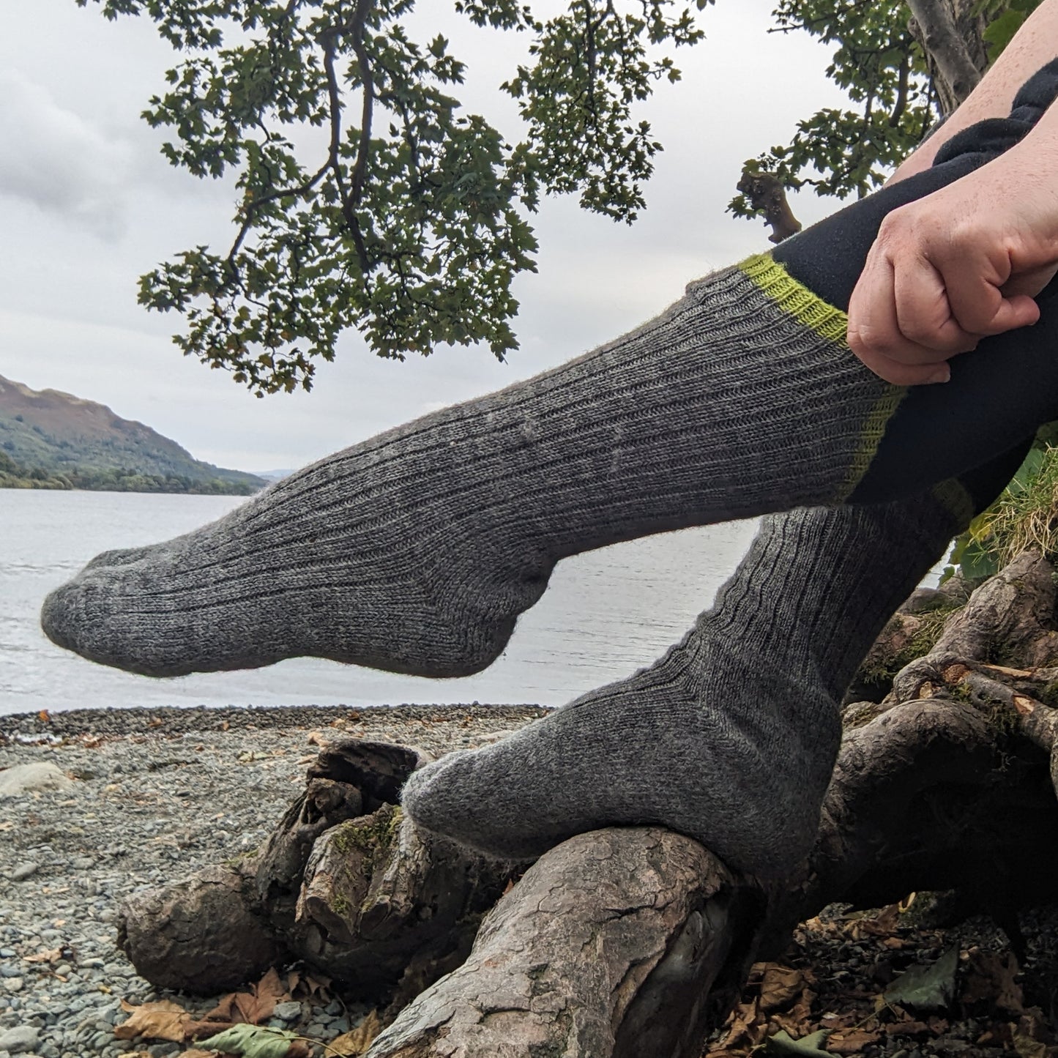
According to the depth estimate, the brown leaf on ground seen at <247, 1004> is 97.4 cm from the camera.
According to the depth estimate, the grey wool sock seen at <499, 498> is 69.6 cm from the camera.
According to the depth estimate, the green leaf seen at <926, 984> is 91.9 cm from the camera.
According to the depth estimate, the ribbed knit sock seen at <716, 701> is 80.8 cm from the camera.
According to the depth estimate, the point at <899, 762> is 89.8 cm from the camera.
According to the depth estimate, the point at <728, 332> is 67.3 cm from the camera.
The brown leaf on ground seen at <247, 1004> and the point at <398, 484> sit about 45.8 cm from each other.
